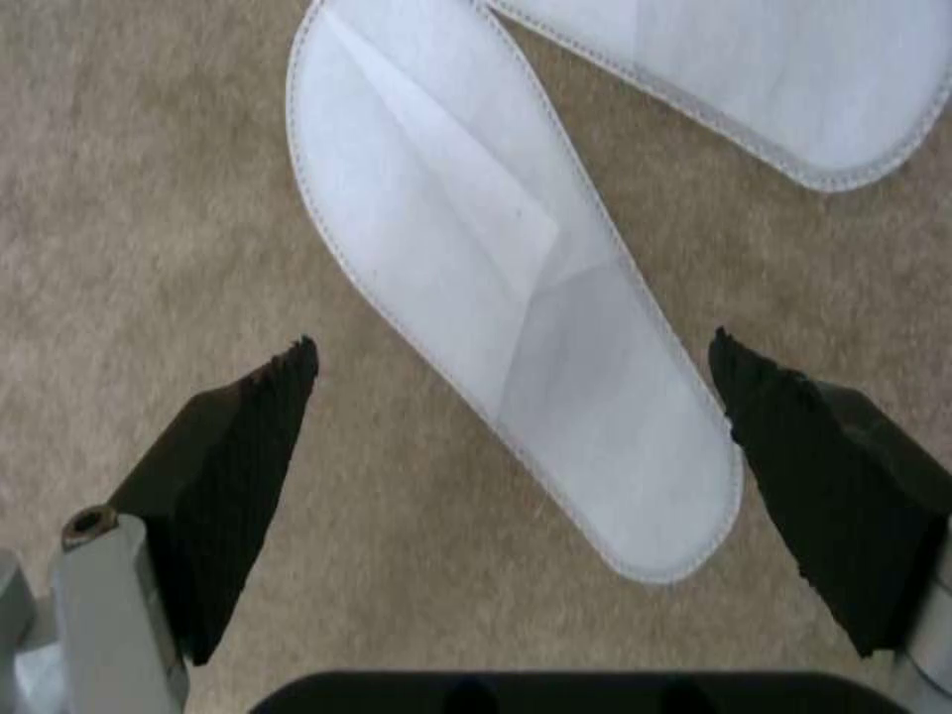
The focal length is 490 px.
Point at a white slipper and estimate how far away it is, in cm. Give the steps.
Pixel: (447, 191)
Endpoints: (407, 340), (613, 226)
Span in pixels = √((613 − 407)² + (340 − 226)²) = 235 px
True span ≈ 11.0 cm
Depth = focal length × true span / span in pixels = 490 × 11.0 / 235 = 22.9 cm
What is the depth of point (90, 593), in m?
0.063
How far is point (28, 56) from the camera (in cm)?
23.0
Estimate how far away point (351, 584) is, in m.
0.281
